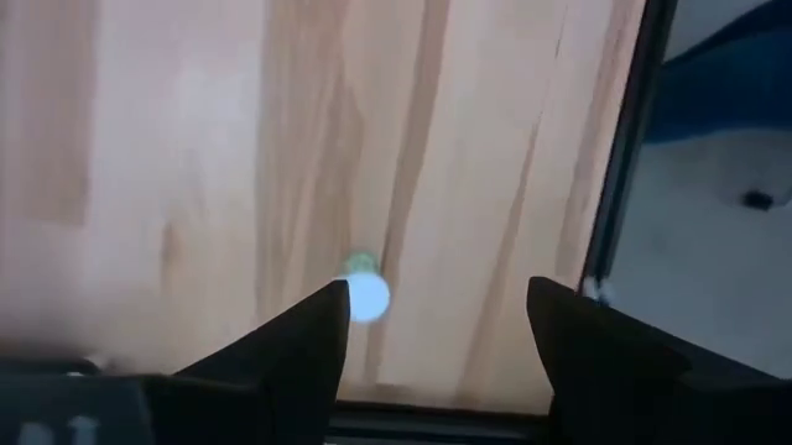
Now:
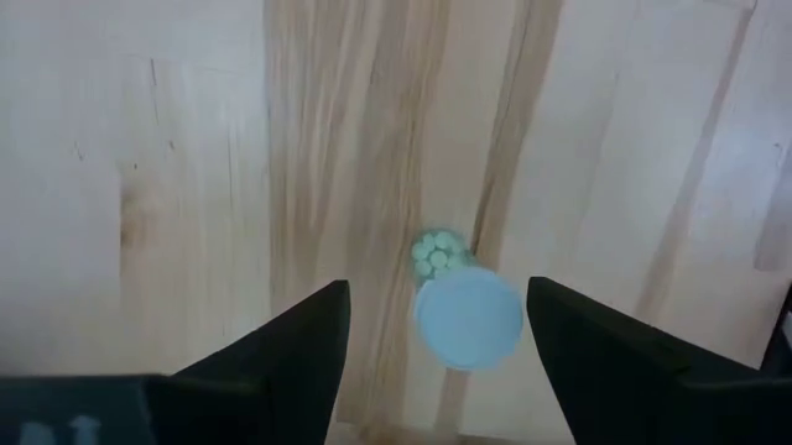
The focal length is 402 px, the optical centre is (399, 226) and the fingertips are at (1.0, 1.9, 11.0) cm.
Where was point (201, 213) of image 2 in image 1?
[215, 241]
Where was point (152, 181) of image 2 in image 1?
[186, 221]
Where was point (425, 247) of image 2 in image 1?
[352, 262]
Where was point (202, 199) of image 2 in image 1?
[216, 232]
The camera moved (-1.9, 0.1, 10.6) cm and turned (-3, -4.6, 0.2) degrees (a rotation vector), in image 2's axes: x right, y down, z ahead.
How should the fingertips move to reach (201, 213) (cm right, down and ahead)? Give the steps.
Match in image 1: (215, 241)
Lens distortion: small
With the camera's turn undone = (215, 241) rotated by (3, 4.6, -0.2) degrees = (253, 220)
Parallax in x = 253 - 201 = 52 px
Pixels from centre = 253 - 399 = -146 px
Depth = (focal length · move right - pixels from centre · move ahead) / parallax = (402 · (-1.9) - (-146) · 10.6) / 52 = (-763.8 - (-1547.6)) / 52 = 783.8 / 52 = 15.1 cm
Right of the camera = (x - centre x) · depth / focal length = (201 - 399) · 15.1 / 402 = -7.4 cm
Down from the camera = (y - centre y) · depth / focal length = (213 - 226) · 15.1 / 402 = -0.5 cm
Offset = (right, down, depth) - fingertips = (-7.4, -0.5, 15.1) - (1.0, 1.9, 11.0) = (-8.4, -2.4, 4.1) cm
If I closed now, would that point be between the fingertips? no
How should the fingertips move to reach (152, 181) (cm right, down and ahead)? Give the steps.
Match in image 1: (186, 221)
Lens distortion: small
With the camera's turn undone = (186, 221) rotated by (3, 4.6, -0.2) degrees = (225, 201)
Parallax in x = 225 - 152 = 73 px
Pixels from centre = 225 - 399 = -174 px
Depth = (focal length · move right - pixels from centre · move ahead) / parallax = (402 · (-1.9) - (-174) · 10.6) / 73 = (-763.8 - (-1844.4)) / 73 = 1080.6 / 73 = 14.8 cm
Right of the camera = (x - centre x) · depth / focal length = (152 - 399) · 14.8 / 402 = -9.1 cm
Down from the camera = (y - centre y) · depth / focal length = (181 - 226) · 14.8 / 402 = -1.7 cm
Offset = (right, down, depth) - fingertips = (-9.1, -1.7, 14.8) - (1.0, 1.9, 11.0) = (-10.1, -3.6, 3.8) cm
If I closed now, would that point be between the fingertips? no
